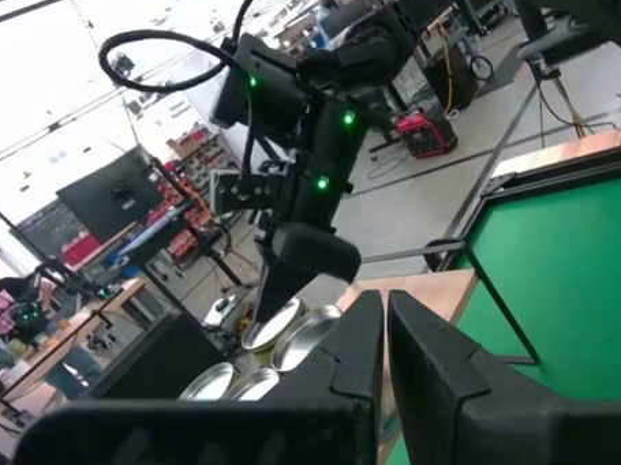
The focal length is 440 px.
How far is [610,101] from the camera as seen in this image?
266.5 cm

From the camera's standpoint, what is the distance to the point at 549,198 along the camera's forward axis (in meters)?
0.73

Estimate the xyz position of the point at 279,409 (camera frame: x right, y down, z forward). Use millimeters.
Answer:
(-2, 14, 35)

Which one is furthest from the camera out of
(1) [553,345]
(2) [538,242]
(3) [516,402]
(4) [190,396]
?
(2) [538,242]

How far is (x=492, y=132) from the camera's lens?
3.47 meters

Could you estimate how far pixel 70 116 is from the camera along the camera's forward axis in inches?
181.09

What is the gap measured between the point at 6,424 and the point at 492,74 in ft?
16.74

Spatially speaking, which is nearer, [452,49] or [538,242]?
[538,242]

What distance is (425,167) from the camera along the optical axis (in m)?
3.81

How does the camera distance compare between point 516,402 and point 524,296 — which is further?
point 524,296

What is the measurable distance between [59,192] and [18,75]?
2.30 meters

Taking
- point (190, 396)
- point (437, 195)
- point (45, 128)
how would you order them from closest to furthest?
1. point (190, 396)
2. point (437, 195)
3. point (45, 128)

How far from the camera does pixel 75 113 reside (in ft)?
15.18

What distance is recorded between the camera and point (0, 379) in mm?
2587

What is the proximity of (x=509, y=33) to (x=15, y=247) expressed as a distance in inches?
224.06

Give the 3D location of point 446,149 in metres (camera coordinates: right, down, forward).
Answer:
(1.189, -0.723, 3.762)

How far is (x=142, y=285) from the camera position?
3062 millimetres

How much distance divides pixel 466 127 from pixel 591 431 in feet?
14.14

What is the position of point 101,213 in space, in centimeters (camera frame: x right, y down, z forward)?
(-136.6, -12.6, 301.1)

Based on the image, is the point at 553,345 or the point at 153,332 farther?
the point at 153,332

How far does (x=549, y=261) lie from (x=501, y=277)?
0.07 meters

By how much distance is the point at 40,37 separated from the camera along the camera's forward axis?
14.708 feet

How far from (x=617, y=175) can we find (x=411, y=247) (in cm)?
216.4
